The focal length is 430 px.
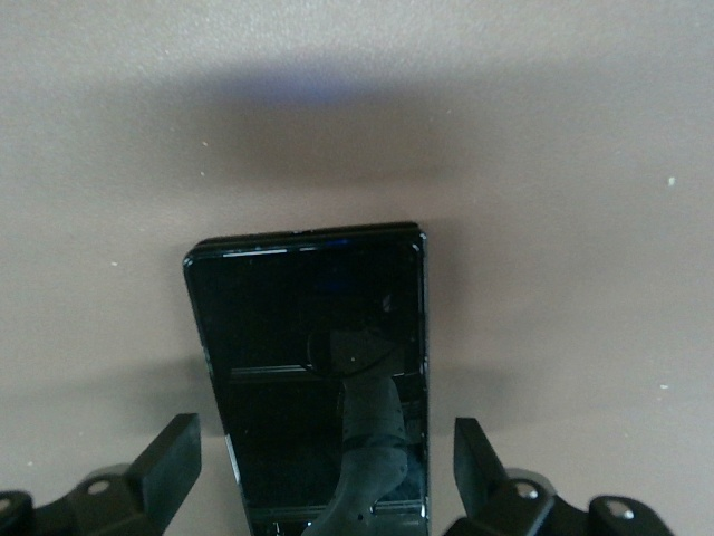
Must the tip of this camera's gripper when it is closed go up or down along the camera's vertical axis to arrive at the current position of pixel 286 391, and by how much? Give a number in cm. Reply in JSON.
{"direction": "up", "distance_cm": 2.0}

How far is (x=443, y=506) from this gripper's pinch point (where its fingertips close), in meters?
0.065

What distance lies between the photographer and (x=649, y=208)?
134 millimetres

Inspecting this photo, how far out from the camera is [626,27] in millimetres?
113

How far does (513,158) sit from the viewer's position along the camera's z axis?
12.6cm

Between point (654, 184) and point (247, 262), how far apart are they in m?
0.125

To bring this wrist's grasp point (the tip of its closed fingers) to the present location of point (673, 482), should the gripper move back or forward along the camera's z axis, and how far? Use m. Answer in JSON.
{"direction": "forward", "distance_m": 0.020}

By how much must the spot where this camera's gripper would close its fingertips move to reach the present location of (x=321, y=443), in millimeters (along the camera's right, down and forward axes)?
(-2, 1, -14)

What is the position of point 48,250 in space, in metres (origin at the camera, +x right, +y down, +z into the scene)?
(-0.095, -0.006, 0.131)

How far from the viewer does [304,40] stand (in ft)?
0.366

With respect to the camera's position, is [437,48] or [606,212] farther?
[606,212]

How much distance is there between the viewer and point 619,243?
138 mm

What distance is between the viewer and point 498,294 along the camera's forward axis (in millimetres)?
144

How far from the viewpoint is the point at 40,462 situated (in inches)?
6.47

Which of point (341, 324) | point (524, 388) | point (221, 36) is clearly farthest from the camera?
point (524, 388)

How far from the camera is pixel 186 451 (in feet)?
0.455

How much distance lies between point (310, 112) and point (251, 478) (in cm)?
12.7

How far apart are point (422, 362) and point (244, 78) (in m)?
0.098

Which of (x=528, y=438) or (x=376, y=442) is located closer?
(x=376, y=442)

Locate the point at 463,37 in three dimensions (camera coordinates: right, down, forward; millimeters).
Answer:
(27, -61, 113)

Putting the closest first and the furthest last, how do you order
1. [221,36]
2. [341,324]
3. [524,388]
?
[221,36] → [341,324] → [524,388]

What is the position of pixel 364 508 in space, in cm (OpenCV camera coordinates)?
(0.2, 8.7, 15.7)

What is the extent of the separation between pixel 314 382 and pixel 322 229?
5.0 cm

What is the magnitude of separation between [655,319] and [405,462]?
3.99 inches

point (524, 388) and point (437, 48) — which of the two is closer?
point (437, 48)

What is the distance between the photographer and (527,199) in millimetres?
131

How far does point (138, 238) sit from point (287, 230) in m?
0.045
